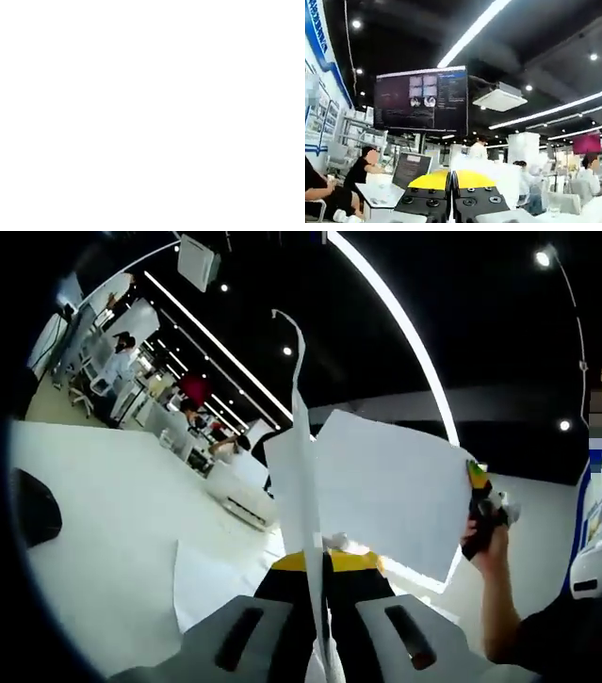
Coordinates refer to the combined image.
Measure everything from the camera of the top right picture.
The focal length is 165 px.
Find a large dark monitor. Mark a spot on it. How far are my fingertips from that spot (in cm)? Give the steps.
Where the fingertips would meet: pixel (464, 163), depth ≈ 12.8 cm
Large dark monitor: pixel (422, 102), depth ≈ 88.3 cm
Forward = object depth − fingertip depth = 88.3 − 12.8 = 75.5 cm
Right of the fingertips ≈ -16.8 cm
Down from the fingertips ≈ -2.4 cm
Total distance = √(forward² + right² + down²) = √(75.5² + (-16.8)² + (-2.4)²) = 77.4 cm
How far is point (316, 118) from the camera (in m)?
2.233
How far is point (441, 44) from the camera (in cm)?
279.8
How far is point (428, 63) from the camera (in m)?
3.279
